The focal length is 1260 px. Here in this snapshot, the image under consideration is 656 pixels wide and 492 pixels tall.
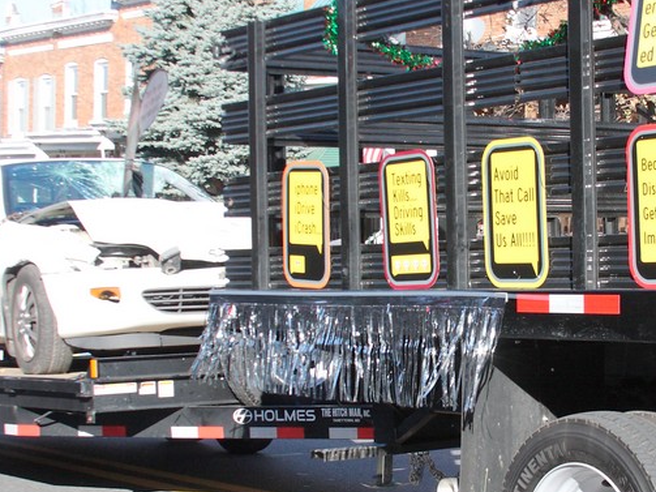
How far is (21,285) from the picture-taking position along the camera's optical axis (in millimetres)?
8043

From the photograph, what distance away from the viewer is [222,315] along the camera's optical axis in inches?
243

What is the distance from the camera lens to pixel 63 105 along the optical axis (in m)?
38.3

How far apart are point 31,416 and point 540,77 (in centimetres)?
459

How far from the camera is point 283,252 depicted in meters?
5.98

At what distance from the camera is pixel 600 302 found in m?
4.38

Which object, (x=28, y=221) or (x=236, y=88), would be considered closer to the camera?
(x=28, y=221)

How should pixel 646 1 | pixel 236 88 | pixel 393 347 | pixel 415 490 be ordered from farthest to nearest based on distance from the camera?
pixel 236 88, pixel 415 490, pixel 393 347, pixel 646 1

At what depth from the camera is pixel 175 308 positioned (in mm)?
7699

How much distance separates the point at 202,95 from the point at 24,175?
1520cm

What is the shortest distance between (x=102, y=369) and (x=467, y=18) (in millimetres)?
3326

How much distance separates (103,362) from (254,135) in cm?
199

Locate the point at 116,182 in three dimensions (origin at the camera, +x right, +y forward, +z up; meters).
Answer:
(-1.54, 9.40, 0.46)

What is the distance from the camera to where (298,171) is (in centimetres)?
587

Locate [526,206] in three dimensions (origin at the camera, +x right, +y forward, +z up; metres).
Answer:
(0.74, 4.72, 0.15)

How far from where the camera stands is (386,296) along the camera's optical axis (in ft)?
17.0

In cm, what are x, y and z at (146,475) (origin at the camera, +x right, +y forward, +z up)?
(-135, 951, -172)

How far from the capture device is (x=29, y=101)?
39807 mm

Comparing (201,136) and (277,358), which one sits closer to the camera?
(277,358)

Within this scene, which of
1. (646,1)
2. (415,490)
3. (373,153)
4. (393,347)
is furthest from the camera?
(415,490)

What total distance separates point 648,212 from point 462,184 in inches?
36.9

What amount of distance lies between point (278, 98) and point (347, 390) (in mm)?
1496

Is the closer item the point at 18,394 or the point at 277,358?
the point at 277,358
